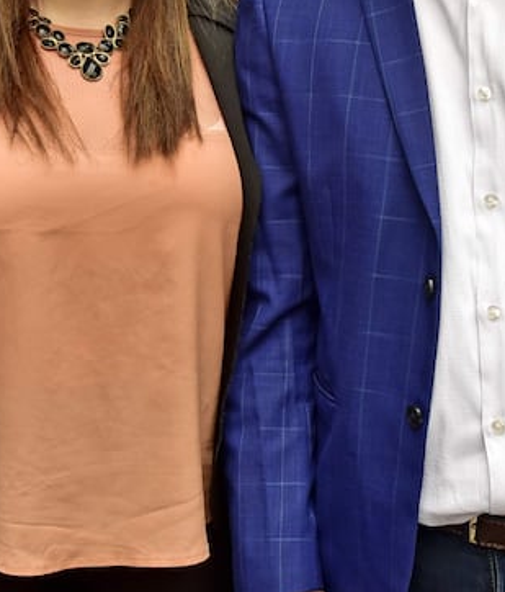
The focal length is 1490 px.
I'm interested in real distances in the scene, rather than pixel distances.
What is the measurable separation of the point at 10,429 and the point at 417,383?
0.54 metres

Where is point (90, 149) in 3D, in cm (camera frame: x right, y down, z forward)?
(-21, -19, 197)

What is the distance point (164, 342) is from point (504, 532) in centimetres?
50

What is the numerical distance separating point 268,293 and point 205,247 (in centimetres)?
11

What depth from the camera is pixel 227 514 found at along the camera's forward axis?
83.7 inches

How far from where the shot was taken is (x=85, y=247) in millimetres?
1954

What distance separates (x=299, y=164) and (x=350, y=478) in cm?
41

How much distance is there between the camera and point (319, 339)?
198 centimetres

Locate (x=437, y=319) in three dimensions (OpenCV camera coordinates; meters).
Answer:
(0.23, 0.03, 1.86)

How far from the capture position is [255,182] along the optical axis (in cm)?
201

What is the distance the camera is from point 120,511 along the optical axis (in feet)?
6.67

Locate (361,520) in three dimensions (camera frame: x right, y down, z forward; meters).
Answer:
(0.14, 0.28, 1.93)

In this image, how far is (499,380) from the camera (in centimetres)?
187

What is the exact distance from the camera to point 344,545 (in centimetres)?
196

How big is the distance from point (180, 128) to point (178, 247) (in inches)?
6.3

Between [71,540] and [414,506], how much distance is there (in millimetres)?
465

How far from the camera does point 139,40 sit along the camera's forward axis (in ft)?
6.71

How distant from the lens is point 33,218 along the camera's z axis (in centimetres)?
193
